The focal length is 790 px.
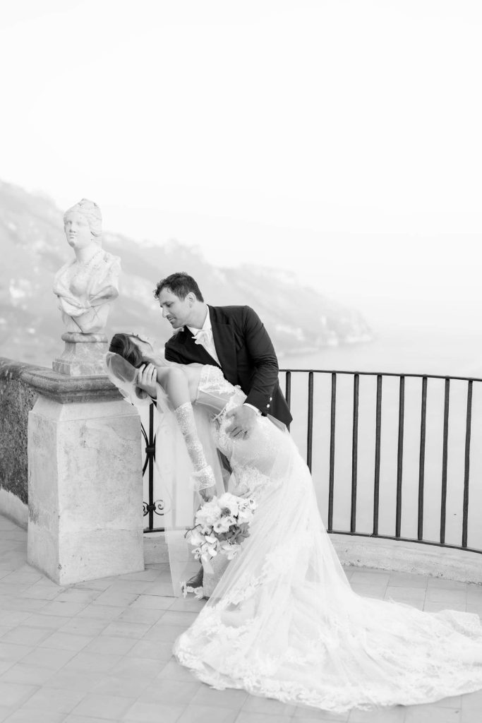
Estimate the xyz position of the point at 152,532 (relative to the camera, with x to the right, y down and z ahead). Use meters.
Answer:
(-0.49, 0.96, 4.39)

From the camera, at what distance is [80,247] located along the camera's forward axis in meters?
3.95

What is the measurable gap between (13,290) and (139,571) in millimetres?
12834

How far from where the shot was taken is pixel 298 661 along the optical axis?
2.87 metres

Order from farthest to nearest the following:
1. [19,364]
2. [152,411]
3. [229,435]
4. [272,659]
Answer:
[19,364] > [152,411] > [229,435] > [272,659]

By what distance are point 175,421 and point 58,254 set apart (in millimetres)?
13049

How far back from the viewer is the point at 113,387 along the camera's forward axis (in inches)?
153

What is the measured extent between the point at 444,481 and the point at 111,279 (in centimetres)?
198

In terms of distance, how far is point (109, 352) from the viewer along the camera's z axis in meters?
3.44

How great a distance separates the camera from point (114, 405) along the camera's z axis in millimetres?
3967

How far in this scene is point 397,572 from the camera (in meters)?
4.11

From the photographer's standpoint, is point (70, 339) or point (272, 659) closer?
point (272, 659)

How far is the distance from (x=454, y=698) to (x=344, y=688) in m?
0.39

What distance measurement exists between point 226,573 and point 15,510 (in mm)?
2301

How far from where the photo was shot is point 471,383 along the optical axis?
403 cm

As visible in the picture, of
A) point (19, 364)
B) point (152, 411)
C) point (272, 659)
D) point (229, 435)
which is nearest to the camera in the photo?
point (272, 659)

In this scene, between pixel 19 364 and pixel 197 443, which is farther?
pixel 19 364

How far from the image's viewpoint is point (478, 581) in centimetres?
392

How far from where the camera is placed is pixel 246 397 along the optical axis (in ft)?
11.5

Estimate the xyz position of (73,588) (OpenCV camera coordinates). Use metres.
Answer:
(-0.82, 1.11, 3.83)

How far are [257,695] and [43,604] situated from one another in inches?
52.0

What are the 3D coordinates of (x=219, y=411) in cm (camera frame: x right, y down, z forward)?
(-10, 23, 353)

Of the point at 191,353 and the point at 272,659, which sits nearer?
the point at 272,659
